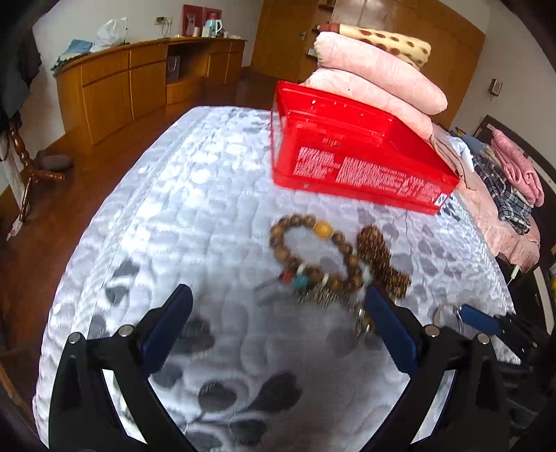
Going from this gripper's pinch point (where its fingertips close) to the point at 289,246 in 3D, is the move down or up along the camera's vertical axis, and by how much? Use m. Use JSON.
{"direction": "up", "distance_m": 0.021}

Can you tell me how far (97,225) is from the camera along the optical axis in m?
0.137

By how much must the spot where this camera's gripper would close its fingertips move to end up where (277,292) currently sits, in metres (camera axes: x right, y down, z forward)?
(-0.001, 0.008, 0.009)

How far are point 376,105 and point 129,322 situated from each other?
102.6 cm

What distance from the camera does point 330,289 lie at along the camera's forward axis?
0.134 metres

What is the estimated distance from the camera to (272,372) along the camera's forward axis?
10.4cm

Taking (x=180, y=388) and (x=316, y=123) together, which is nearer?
(x=180, y=388)

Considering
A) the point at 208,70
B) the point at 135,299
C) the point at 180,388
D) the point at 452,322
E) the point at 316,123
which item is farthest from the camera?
the point at 208,70

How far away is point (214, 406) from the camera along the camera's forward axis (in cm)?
8.2

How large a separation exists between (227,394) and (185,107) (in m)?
1.912

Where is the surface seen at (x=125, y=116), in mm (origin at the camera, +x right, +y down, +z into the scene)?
(-1064, -777, 1040)

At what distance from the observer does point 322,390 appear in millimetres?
99

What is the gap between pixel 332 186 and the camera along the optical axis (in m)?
0.213

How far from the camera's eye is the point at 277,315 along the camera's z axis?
0.422 feet

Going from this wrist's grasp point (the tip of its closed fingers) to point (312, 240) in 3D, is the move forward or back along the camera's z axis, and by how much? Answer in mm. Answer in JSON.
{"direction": "forward", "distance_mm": 46}

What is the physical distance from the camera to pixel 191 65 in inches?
61.23

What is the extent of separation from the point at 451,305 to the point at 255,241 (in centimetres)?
20.8

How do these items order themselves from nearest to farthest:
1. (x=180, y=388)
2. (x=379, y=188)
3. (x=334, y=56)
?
(x=180, y=388)
(x=379, y=188)
(x=334, y=56)

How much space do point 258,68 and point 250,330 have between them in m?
4.299

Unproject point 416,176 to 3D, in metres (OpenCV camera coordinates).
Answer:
(0.154, -0.059, 0.200)

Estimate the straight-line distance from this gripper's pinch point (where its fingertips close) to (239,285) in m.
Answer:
0.027

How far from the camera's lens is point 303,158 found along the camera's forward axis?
0.615 feet

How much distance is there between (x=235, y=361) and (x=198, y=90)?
85.05 inches

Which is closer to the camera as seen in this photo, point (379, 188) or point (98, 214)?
point (98, 214)

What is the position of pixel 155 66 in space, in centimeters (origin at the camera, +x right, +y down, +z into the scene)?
(-91.1, -119.0, 103.1)

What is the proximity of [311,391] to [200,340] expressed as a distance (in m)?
0.073
